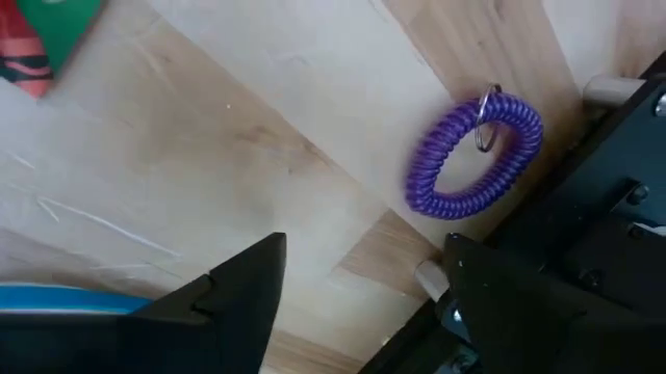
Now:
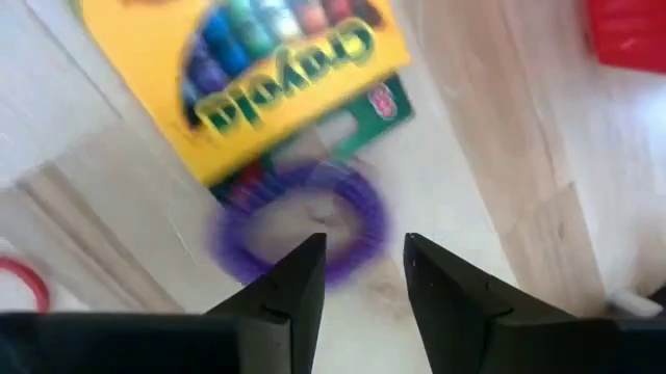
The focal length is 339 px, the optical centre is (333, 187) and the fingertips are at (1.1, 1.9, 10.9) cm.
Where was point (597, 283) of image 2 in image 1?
[565, 77]
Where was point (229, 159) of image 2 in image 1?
out of view
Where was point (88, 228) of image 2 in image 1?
out of view
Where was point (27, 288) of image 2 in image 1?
out of view
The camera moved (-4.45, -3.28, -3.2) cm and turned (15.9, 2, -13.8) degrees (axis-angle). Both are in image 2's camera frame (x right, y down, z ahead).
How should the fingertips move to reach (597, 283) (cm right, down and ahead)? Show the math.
In image 1: (565, 77)
Lens distortion: small
Corrected for the turn = (565, 77) rotated by (-15.9, -2, 13.8) degrees = (550, 228)
Shift in y = 228 − 283 = -55 px
Pixels from centre = 228 − 187 = 41 px
Depth = (focal length × move down − pixels from centre × move ahead) / shift = (339 × (-3.28) − 41 × (-3.2)) / (-55) = (-1111.92 − (-131.2)) / (-55) = -980.72 / (-55) = 17.8 cm
Right of the camera ≈ 14.1 cm
Down from the camera ≈ 5.1 cm
Offset = (right, down, depth) − fingertips = (14.1, 5.1, 17.8) − (1.1, 1.9, 10.9) = (13.0, 3.2, 6.9) cm
Between the fingers? no
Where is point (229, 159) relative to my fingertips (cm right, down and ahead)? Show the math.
In image 1: out of view, so can't triangulate
Depth ≈ 9.1 cm
Right of the camera = (x − centre x) × depth / focal length = (229 − 333) × 9.1 / 339 = -2.8 cm
Down from the camera = (y − centre y) × depth / focal length = (159 − 187) × 9.1 / 339 = -0.8 cm
Offset = (right, down, depth) − fingertips = (-2.8, -0.8, 9.1) − (1.1, 1.9, 10.9) = (-3.9, -2.7, -1.8) cm
Between the fingers? no
